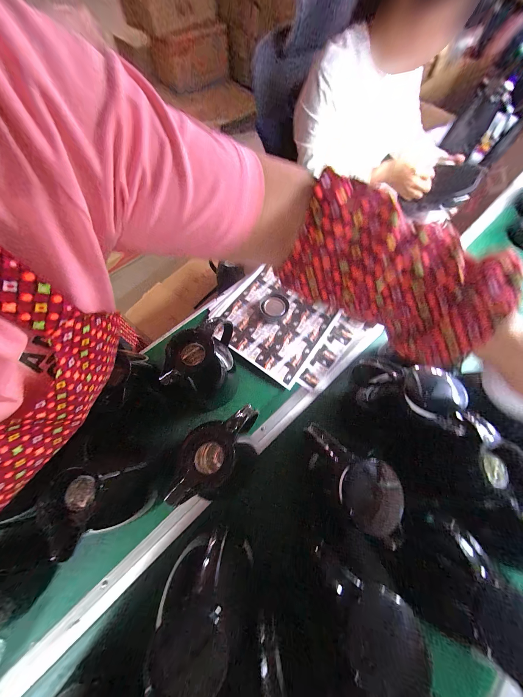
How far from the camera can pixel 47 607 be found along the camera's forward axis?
0.38m

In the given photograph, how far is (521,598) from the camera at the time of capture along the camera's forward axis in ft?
0.86

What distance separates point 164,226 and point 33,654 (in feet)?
2.08

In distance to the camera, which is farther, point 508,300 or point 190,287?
point 190,287

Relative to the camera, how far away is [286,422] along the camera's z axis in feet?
1.65

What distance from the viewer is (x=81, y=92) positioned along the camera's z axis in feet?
0.39

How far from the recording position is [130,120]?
0.13m

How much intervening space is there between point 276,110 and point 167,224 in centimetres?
66.6

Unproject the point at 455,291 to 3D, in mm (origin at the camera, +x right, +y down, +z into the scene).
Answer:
(162, -47, 195)

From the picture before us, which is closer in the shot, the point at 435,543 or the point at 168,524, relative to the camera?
the point at 435,543

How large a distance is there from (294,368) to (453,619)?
15.95 inches

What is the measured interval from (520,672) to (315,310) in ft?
1.81

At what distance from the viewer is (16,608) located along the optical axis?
35.9 centimetres

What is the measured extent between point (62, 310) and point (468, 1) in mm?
841

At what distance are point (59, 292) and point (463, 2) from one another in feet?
2.67

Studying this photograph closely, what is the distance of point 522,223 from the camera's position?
694mm

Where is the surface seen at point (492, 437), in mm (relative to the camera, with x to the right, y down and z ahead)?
(326, 126, 330)

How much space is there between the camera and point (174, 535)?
16.32 inches

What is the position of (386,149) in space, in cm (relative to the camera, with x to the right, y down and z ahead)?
(43.4, -69.0, 81.1)

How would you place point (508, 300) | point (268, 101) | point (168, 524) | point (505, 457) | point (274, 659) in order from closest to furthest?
point (508, 300), point (274, 659), point (505, 457), point (168, 524), point (268, 101)

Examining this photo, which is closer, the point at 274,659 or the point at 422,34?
the point at 274,659

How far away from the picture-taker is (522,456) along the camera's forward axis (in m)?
0.31

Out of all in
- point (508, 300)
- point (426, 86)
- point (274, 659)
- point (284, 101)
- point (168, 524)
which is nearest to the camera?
point (508, 300)
